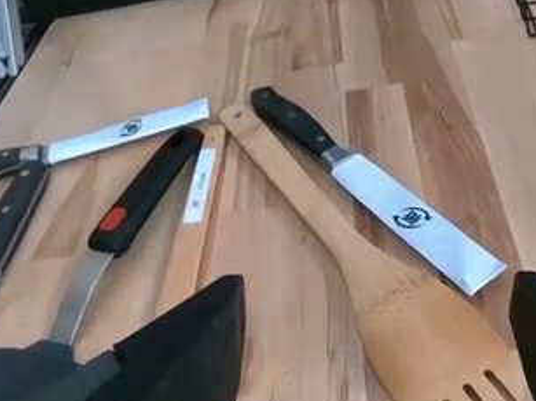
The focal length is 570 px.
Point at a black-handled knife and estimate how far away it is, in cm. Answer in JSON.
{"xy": [126, 215], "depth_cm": 34.9}
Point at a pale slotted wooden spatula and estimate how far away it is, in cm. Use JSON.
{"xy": [440, 356], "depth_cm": 27.2}
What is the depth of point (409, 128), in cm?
39.5
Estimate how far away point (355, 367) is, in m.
0.278
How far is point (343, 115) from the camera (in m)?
0.416
